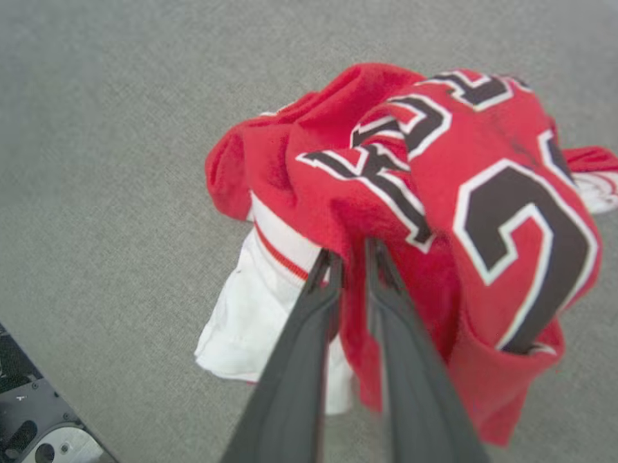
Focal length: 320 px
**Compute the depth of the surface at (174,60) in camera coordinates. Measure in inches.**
9 in

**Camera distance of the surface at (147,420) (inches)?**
8 in

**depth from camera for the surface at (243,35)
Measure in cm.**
22 cm

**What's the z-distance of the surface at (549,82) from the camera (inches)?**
8 in

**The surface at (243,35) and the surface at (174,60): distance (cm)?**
5 cm

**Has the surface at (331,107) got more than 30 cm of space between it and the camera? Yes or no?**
no

